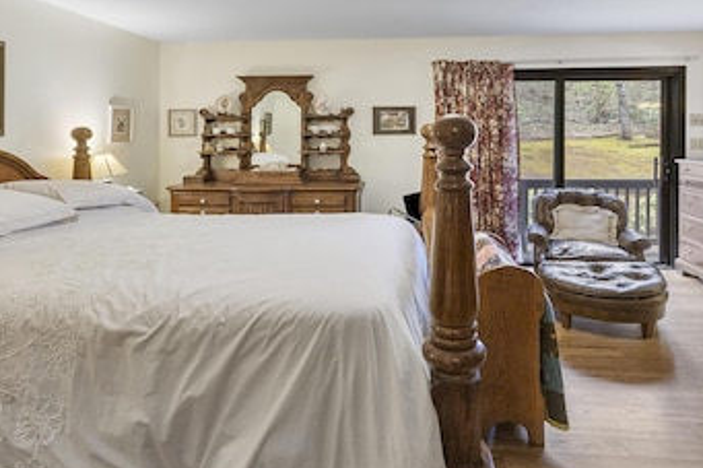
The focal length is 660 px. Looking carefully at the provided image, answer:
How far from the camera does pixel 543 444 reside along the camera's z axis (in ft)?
8.44

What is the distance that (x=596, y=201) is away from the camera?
17.5 ft

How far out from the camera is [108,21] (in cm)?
516

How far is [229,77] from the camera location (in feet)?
20.6

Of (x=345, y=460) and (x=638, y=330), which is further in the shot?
(x=638, y=330)

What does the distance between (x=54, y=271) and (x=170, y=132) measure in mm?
4430

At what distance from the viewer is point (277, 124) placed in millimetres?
6096

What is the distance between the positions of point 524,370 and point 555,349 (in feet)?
0.52

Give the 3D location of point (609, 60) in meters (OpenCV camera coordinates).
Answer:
(2.34, -1.56, 5.94)

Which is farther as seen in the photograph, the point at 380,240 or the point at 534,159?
the point at 534,159

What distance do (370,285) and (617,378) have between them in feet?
6.67

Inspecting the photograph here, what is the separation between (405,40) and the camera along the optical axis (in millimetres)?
6108

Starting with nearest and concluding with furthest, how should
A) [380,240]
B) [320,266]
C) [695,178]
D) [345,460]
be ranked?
[345,460]
[320,266]
[380,240]
[695,178]

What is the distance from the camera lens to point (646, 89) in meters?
6.07

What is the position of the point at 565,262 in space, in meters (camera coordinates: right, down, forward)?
(1.57, 0.22, 4.71)

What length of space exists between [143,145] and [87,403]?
4.53 metres

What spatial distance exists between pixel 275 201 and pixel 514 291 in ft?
11.3

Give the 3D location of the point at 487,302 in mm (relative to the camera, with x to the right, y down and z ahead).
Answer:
(536, 269, 2535)

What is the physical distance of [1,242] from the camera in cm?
268

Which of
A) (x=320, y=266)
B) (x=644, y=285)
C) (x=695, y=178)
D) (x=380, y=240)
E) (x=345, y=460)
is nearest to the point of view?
(x=345, y=460)

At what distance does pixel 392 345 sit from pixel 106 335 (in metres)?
0.79

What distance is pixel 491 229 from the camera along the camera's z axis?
594 cm

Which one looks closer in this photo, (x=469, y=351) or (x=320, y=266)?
(x=469, y=351)
